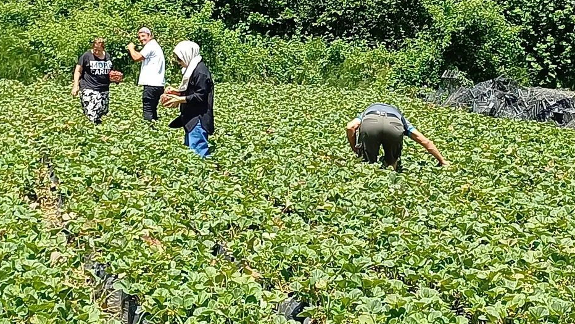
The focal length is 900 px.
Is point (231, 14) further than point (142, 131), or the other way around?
point (231, 14)

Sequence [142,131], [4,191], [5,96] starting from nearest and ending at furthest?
[4,191] → [142,131] → [5,96]

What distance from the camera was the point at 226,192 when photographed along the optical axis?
6.59 meters

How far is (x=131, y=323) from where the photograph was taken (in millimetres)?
4690

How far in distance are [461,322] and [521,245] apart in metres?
1.71

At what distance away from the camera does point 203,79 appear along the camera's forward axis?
8.70 meters

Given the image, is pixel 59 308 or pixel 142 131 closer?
pixel 59 308

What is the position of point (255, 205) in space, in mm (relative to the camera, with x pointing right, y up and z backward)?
(-219, -298, -6251)

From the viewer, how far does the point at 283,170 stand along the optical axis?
753cm

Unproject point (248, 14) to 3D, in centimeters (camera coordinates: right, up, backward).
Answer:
(-97, 364, -2225)

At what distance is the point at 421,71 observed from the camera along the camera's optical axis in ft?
69.2

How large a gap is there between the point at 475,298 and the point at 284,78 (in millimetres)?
16254

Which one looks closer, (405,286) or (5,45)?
(405,286)

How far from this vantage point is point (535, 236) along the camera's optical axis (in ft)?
18.6

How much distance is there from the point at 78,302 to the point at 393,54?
691 inches

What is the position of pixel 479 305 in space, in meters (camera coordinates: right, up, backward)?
(0.92, -0.69, -4.36)

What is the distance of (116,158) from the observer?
784 cm

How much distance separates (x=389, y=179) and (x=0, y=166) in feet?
10.4

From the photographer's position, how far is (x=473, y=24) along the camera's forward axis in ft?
68.6

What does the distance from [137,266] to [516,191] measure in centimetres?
361

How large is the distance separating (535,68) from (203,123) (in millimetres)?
14970

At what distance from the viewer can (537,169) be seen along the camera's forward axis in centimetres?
845

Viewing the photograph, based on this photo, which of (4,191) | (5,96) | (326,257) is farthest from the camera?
(5,96)
